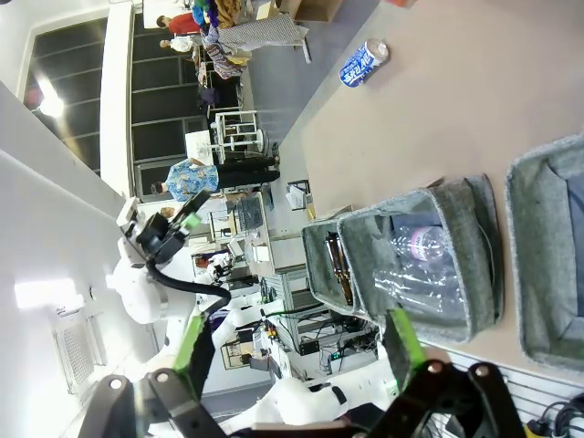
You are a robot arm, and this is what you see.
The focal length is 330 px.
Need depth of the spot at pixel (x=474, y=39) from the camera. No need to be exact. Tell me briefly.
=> About 0.4 m from the camera.
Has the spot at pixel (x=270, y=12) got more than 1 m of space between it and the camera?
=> Yes
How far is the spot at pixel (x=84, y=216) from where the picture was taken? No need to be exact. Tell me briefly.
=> It's about 3.4 m away.
